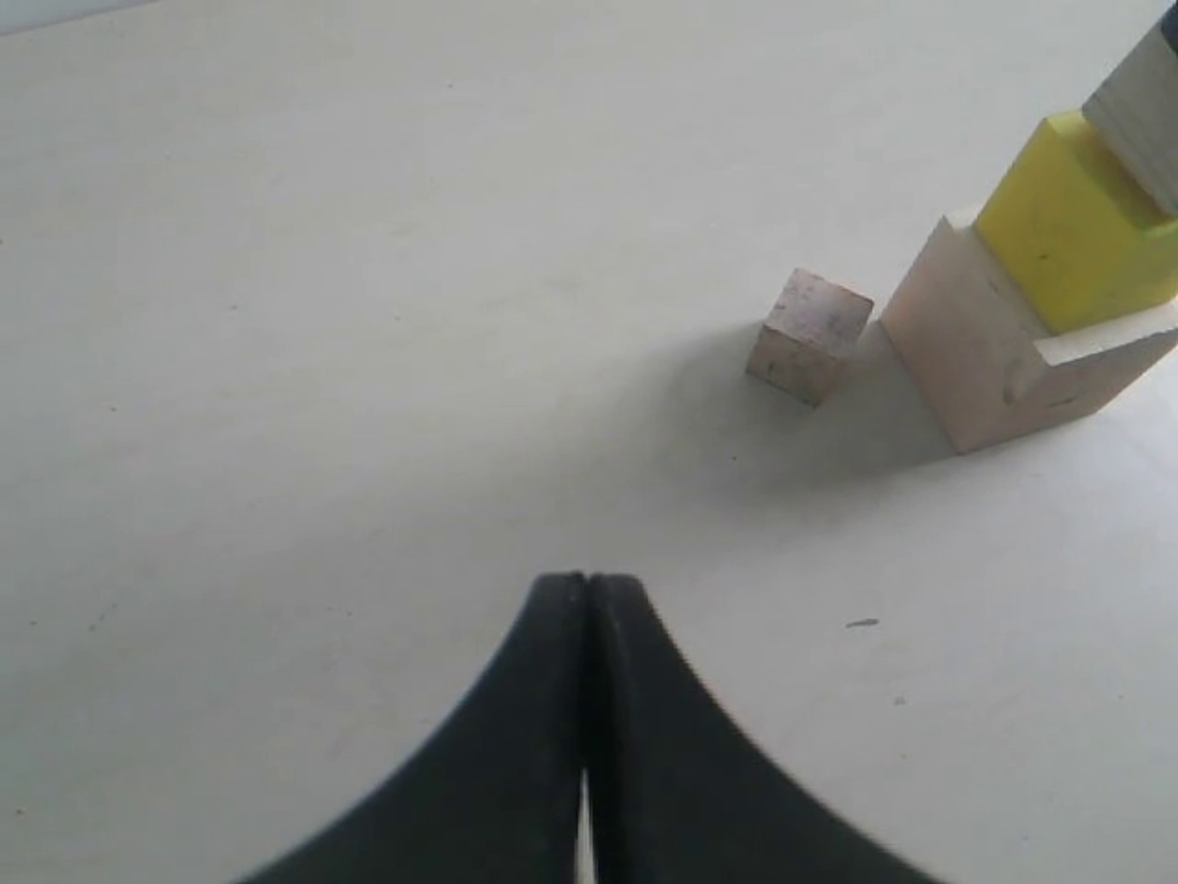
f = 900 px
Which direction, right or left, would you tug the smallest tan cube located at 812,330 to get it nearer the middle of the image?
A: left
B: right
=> A: left
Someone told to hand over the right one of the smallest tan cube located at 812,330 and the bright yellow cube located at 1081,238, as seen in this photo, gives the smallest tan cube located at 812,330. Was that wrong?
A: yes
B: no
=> A: yes
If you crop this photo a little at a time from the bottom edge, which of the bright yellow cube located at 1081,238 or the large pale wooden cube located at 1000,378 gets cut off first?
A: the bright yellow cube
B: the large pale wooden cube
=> B: the large pale wooden cube
